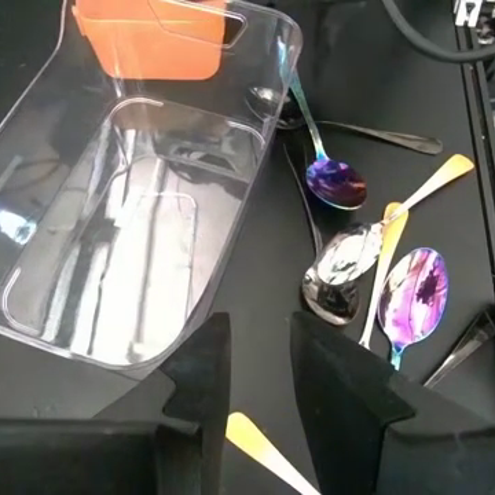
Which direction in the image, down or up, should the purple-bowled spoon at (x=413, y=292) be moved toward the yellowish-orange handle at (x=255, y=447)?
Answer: down
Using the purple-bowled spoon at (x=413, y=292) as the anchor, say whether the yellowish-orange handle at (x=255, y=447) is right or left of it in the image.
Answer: left
